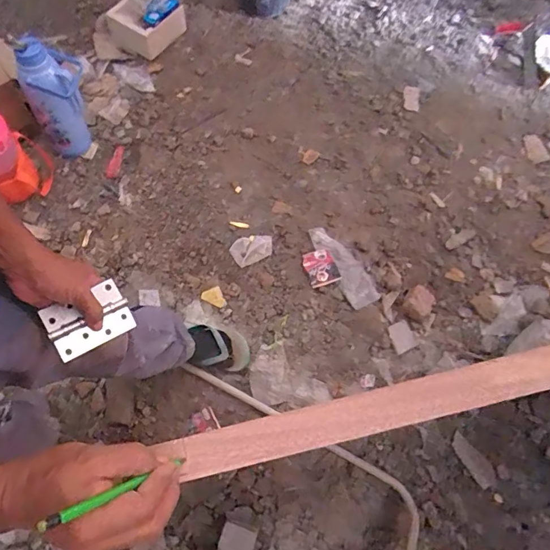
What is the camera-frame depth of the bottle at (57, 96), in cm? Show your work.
Edges: (44, 45), (61, 156)
True size parallel to the image plane ≈ 33.5 cm
Size in pixels = √((61 - 44)² + (156 - 45)²) = 112 px
Focal length ≈ 450 px
Depth = focal length · true size / size in pixels = 450 · 33.5 / 112 = 134.6 cm
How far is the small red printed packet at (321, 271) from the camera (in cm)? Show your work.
Edges: (313, 250), (328, 286)
True size parallel to the image plane ≈ 11.5 cm
Size in pixels = √((328 - 313)² + (286 - 250)²) = 39 px
Depth = focal length · true size / size in pixels = 450 · 11.5 / 39 = 132.7 cm
